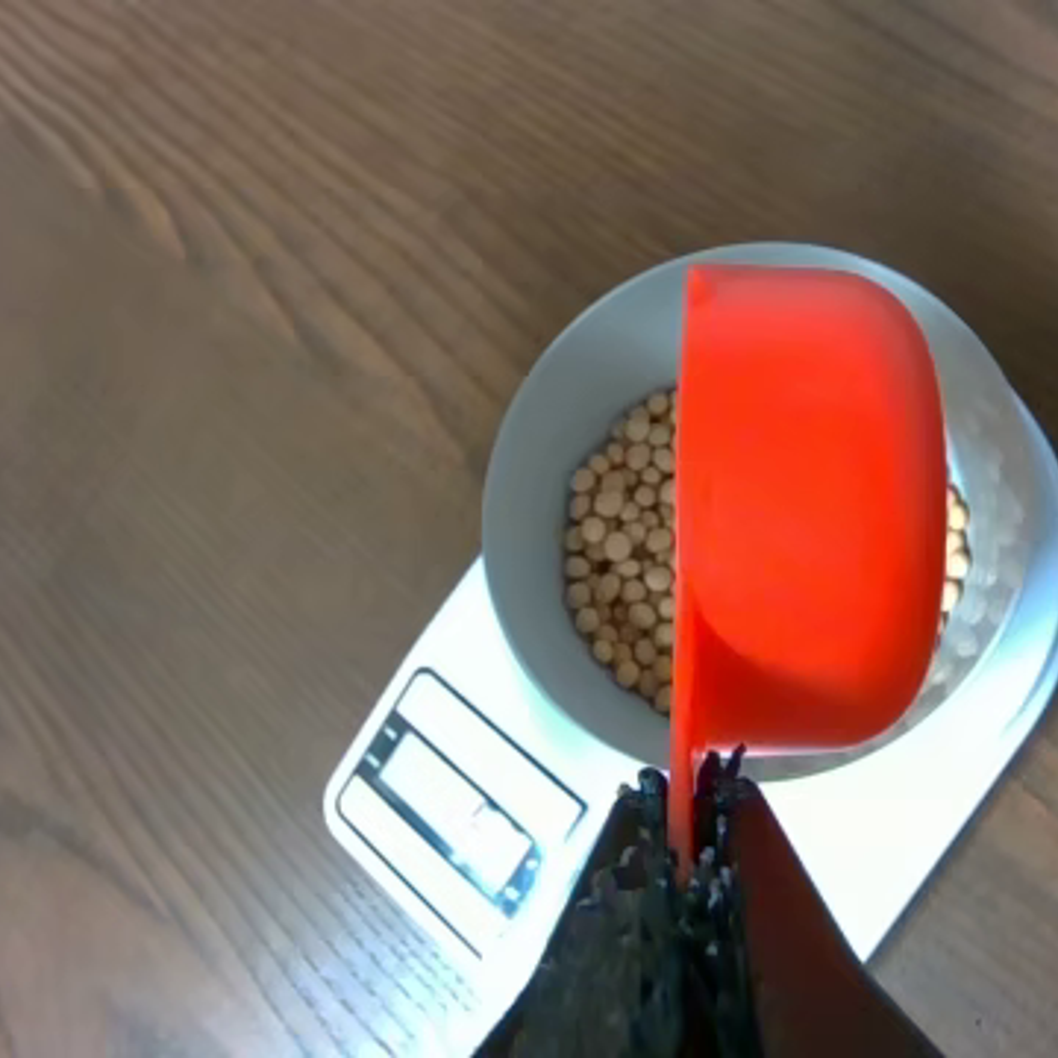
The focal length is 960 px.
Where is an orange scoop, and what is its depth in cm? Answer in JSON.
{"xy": [809, 421], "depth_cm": 9.3}
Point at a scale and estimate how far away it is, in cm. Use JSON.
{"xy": [471, 792], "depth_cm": 27.5}
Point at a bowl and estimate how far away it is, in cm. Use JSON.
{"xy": [606, 362], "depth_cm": 23.6}
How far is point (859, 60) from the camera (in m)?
0.31
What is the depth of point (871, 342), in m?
0.10
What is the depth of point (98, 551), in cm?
35.8
